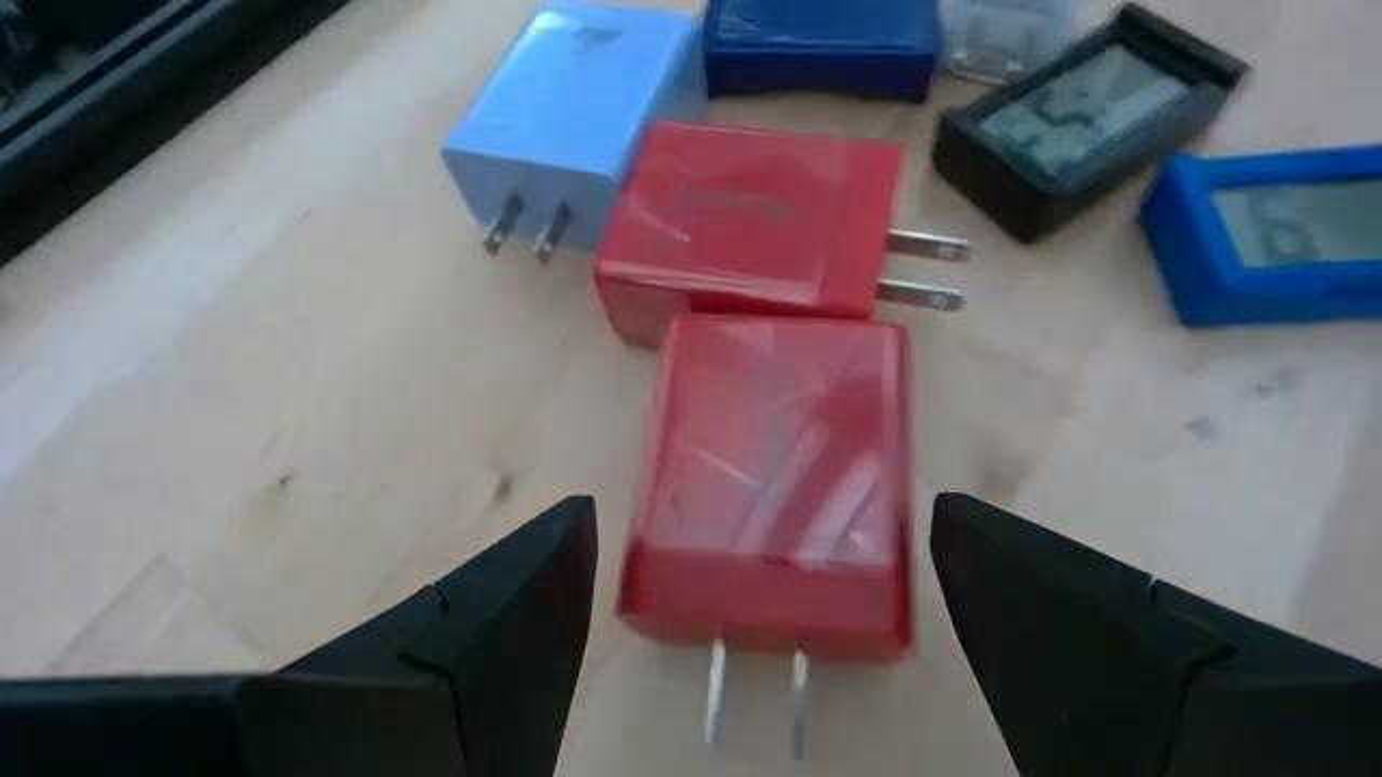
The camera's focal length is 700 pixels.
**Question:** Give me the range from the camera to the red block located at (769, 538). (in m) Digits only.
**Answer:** 0.11

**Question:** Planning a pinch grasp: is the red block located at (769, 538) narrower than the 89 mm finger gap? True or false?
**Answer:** True

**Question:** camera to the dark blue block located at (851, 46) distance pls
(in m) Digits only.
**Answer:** 0.18

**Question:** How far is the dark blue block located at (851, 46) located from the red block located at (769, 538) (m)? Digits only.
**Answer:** 0.13

